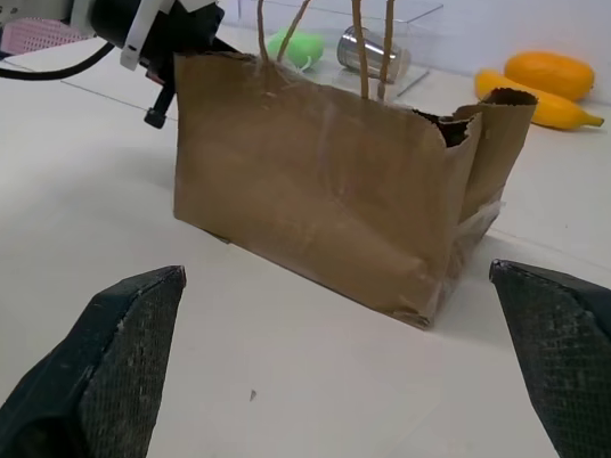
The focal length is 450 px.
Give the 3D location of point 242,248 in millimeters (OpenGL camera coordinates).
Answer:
(-44, -14, -317)

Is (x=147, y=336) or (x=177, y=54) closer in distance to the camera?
(x=147, y=336)

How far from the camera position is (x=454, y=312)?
0.28 meters

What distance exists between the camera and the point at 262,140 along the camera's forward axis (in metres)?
0.28

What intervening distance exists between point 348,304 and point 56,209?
236mm

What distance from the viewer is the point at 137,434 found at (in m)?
0.07

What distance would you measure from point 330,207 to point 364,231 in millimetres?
25

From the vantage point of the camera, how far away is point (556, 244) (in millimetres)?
346

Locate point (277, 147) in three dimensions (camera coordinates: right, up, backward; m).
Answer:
(-0.017, 0.050, -0.280)

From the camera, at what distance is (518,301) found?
9.3 centimetres

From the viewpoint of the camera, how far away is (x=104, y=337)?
65 millimetres

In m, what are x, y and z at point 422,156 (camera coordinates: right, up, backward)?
(0.060, 0.037, -0.232)

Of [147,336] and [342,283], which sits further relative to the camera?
[342,283]

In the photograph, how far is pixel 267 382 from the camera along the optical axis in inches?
9.07

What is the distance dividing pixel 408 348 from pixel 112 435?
21.3 centimetres

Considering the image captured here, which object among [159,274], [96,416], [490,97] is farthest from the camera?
[490,97]

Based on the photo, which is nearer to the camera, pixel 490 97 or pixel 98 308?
pixel 98 308

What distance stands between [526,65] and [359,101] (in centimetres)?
49.1

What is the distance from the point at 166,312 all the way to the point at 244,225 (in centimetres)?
22.2

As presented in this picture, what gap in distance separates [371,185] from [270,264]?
9.3cm

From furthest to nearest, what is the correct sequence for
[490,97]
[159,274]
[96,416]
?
1. [490,97]
2. [159,274]
3. [96,416]

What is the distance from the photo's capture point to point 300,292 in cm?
28.6

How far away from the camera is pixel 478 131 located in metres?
0.23
